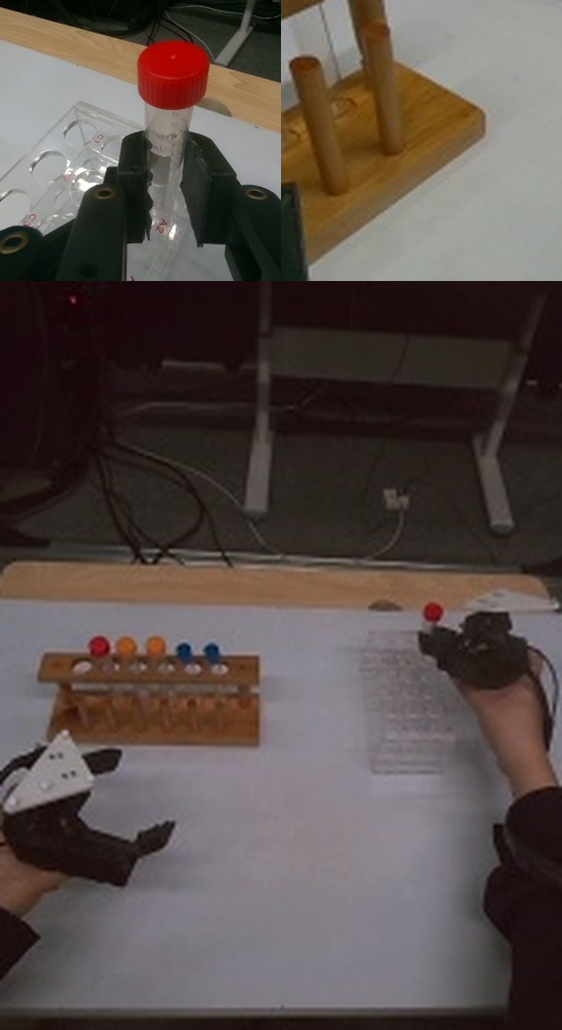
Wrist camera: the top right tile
the spot at pixel (530,156) camera depth: 0.268 meters
distance from the spot at pixel (530,162) to the spot at pixel (407,96): 0.065 meters
shallower of the spot at pixel (407,96) and the spot at pixel (298,279): the spot at pixel (298,279)
